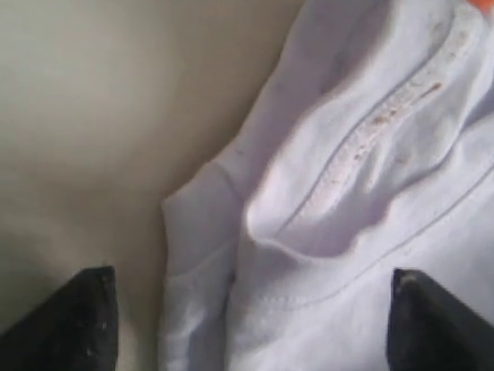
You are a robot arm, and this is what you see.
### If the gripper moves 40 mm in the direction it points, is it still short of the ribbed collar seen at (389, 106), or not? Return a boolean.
False

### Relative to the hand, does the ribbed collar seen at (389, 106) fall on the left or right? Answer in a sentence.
With respect to the fingers, the ribbed collar seen at (389, 106) is located on the right.

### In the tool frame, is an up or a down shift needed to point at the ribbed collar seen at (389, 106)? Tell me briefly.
Shift up.

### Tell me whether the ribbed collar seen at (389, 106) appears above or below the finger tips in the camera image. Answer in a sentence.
In the camera image, the ribbed collar seen at (389, 106) is above the finger tips.

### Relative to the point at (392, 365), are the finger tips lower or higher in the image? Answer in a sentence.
The finger tips are higher in the image.

